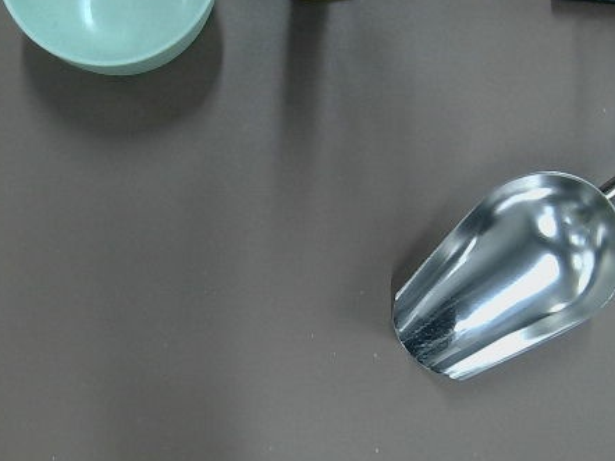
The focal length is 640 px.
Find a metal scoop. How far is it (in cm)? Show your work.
Location: (533, 261)
Opposite edges: (545, 173), (608, 300)
Span in pixels = sqrt((608 - 545)^2 + (300 - 173)^2) = 142 px
True span: about 8.8 cm
Depth = focal length * true span / span in pixels = 640 * 8.8 / 142 = 39.7 cm
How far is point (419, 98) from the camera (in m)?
0.435
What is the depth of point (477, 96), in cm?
43.5
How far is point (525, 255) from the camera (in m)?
0.404
